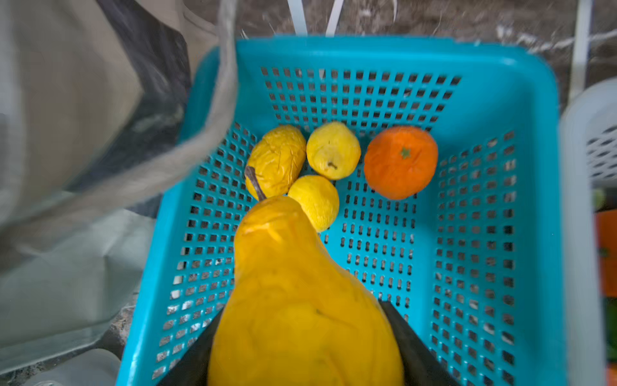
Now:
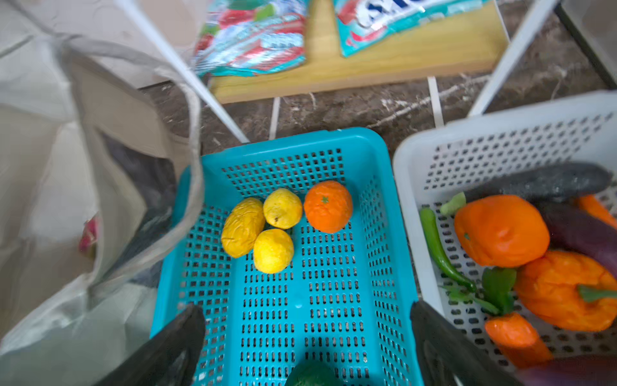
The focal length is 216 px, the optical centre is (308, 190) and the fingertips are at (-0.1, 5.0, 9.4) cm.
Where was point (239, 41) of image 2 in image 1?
out of view
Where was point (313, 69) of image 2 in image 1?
out of view
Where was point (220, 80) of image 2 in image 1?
out of view
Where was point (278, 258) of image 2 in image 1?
[322, 217]
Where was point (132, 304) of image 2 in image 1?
[116, 232]
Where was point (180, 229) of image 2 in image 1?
[199, 144]
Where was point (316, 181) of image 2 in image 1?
[389, 123]
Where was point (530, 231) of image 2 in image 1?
out of view
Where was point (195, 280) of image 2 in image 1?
[207, 220]
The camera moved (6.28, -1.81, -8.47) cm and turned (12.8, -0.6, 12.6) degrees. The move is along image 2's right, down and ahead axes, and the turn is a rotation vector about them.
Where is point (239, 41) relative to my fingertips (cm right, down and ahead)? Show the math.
Same point in image 1: out of view, so can't triangulate
Depth ~ 21.5 cm
Right of the camera ~ -6.9 cm
Down from the camera ~ -14.0 cm
From the fingertips = (right, down, depth) - fingertips = (-6.9, -14.0, 21.5) - (-0.1, 5.0, 9.4) = (-6.8, -19.0, 12.1) cm
Would the fingertips close on that exact spot? no
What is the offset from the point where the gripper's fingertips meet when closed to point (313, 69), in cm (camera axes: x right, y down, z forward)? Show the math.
Same point in image 1: out of view, so can't triangulate
Depth ~ 21.8 cm
Right of the camera ~ 0.6 cm
Down from the camera ~ -11.5 cm
From the fingertips = (right, down, depth) - fingertips = (0.6, -11.5, 21.8) - (-0.1, 5.0, 9.4) = (0.7, -16.5, 12.4) cm
Would the fingertips close on that exact spot? no
